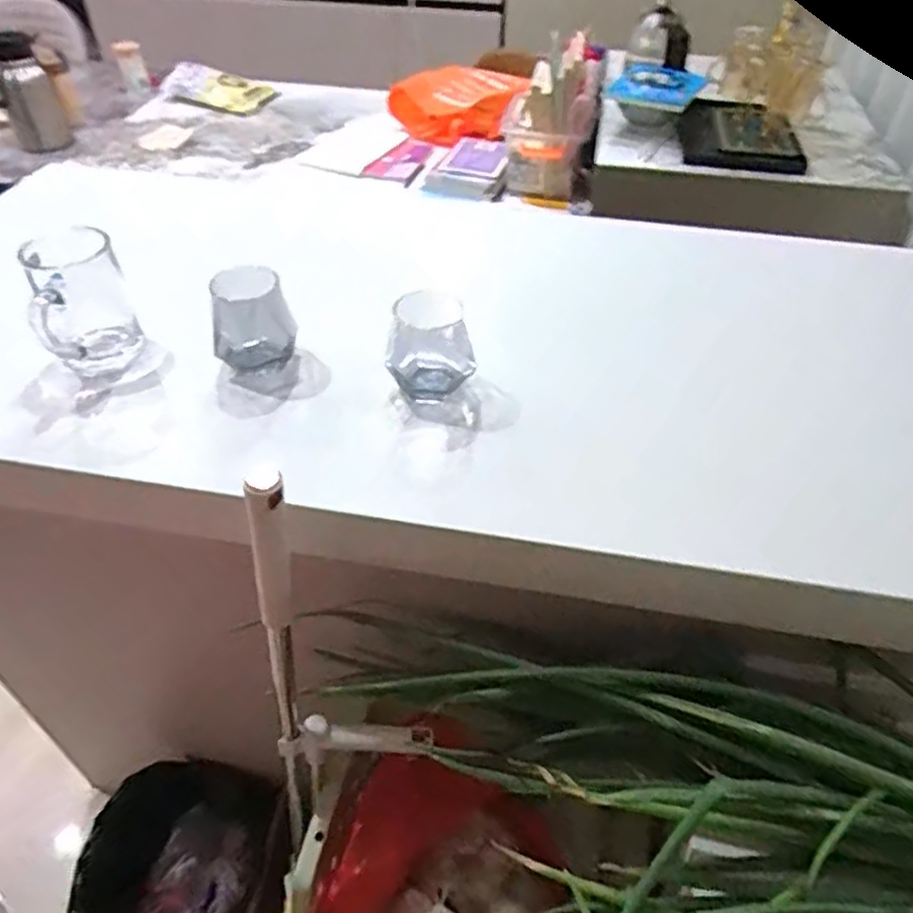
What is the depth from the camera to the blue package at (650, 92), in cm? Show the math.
Edges: (610, 82), (698, 94)
Actual size across the line of sight ≈ 19.5 cm
Size in pixels = sqrt((698 - 610)^2 + (94 - 82)^2) = 89 px
Focal length ≈ 710 px
Depth = focal length * actual size / size in pixels = 710 * 19.5 / 89 = 155.6 cm
